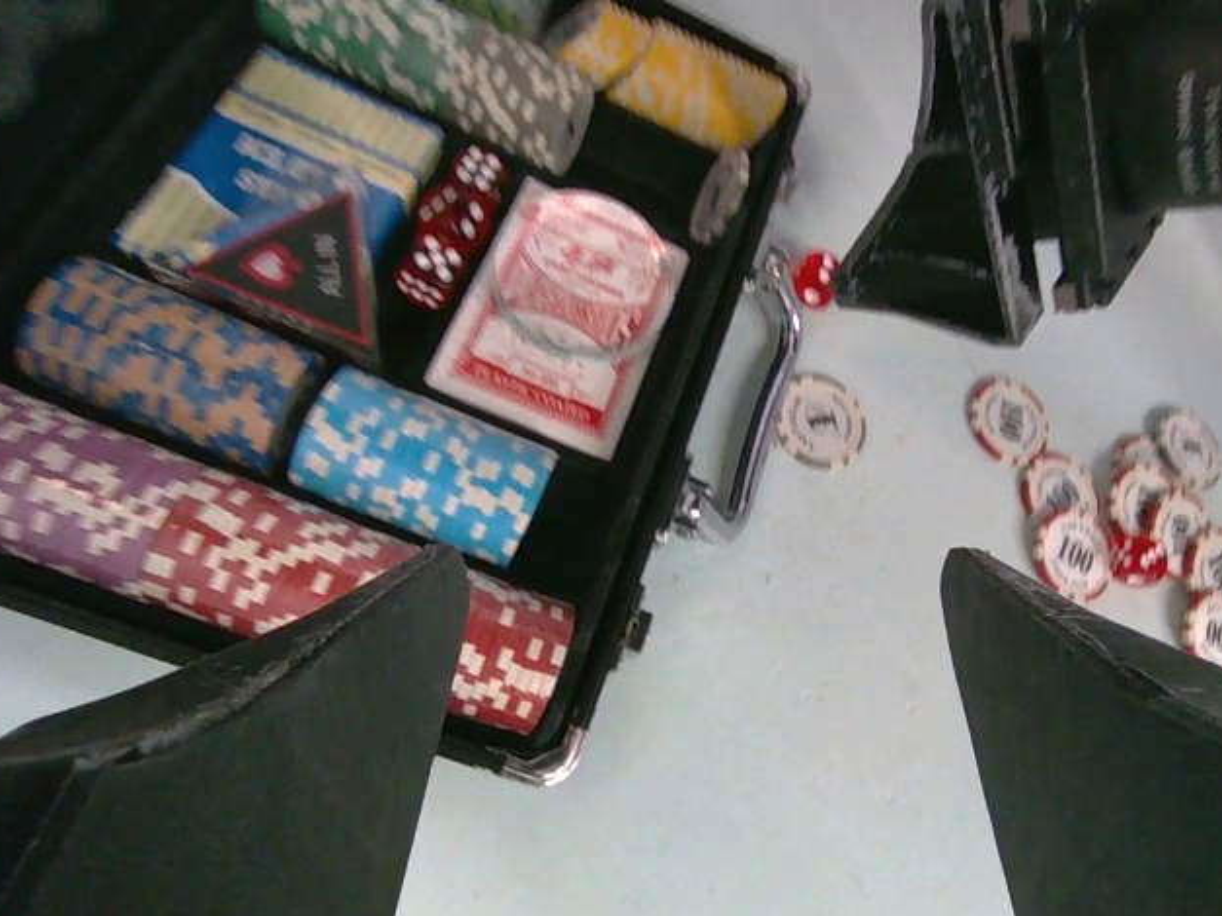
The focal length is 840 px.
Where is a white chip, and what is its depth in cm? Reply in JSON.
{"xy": [1004, 408], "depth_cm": 37.0}
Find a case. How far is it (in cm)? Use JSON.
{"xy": [57, 170], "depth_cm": 23.9}
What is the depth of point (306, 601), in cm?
21.8
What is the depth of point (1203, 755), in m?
0.070
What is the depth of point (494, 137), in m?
0.301
